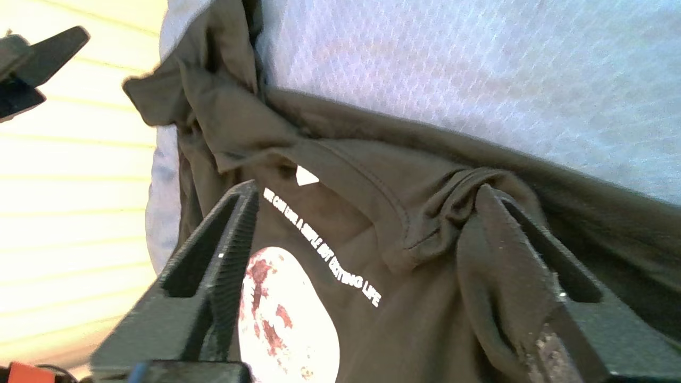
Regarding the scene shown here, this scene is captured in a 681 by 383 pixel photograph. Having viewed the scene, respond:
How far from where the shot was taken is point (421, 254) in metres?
0.155

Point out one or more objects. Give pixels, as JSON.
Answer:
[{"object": "shirt", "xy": [373, 213]}]
